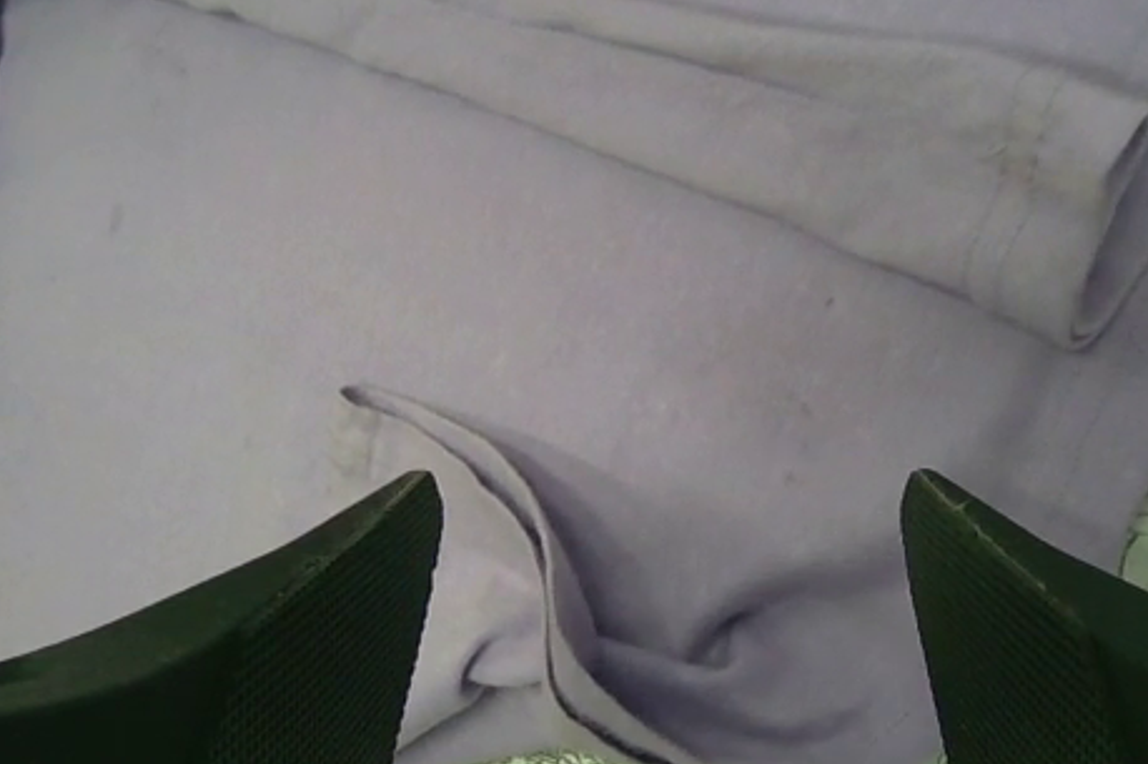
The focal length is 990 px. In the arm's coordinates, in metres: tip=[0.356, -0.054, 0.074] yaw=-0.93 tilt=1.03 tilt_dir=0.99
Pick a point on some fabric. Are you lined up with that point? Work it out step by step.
Fabric: pixel (808, 16)
Where the gripper would land, going straight down: (819, 476)
Error right in the image ≈ -0.001 m
Error up in the image ≈ 0.096 m
Image right, in the arm's axes = (cos(yaw), sin(yaw)) = (cos(-0.93), sin(-0.93)) = (0.598, -0.802)
Image up, in the arm's axes = (-sin(yaw), cos(yaw)) = (0.802, 0.598)
Move = error right × image right + error up × image up = -0.001 × (0.598, -0.802) + 0.096 × (0.802, 0.598) = (0.076, 0.058) m
New position = tip + move = (0.356, -0.054) + (0.076, 0.058) = (0.432, 0.004) m
Distance to move = √(0.076² + 0.058²) = 0.096 m
Lined up (within 0.02 m)? 0.096 ≥ 0.02, so no
